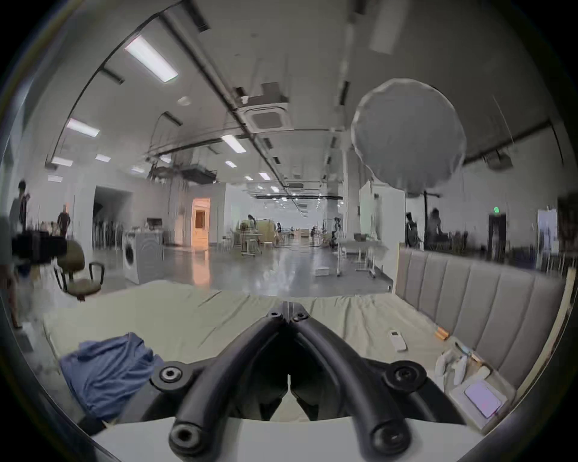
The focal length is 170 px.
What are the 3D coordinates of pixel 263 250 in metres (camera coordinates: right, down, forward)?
(-1.031, 0.762, 6.784)

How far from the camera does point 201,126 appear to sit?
5474 mm

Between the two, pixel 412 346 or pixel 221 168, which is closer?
pixel 412 346

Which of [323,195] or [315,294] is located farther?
[323,195]

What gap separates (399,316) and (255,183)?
26.896ft

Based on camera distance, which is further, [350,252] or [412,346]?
[350,252]

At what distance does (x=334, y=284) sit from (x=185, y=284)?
7.763 feet

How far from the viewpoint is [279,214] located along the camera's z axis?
805.1cm

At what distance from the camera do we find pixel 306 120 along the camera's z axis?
5.68 metres

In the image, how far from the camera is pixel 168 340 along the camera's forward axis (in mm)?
484

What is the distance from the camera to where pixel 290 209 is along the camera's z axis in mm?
8111

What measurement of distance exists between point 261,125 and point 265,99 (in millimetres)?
696

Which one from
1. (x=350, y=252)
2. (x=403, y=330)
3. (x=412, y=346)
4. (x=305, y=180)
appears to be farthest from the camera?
(x=305, y=180)

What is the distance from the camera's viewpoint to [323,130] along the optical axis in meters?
6.21

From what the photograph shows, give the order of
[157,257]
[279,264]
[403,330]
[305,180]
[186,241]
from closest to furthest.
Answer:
[403,330] < [157,257] < [279,264] < [186,241] < [305,180]

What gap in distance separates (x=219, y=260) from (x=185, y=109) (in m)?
5.55

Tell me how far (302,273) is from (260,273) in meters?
0.91

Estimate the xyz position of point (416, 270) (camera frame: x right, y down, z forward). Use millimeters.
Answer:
(750, 230, 807)

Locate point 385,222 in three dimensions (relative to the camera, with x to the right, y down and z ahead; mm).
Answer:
(2033, -190, 3233)

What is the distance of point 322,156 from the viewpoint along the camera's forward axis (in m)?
7.97

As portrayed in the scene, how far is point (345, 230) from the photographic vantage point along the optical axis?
5.99 m

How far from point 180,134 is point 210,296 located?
798.6 cm

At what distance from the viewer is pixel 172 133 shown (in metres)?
5.56
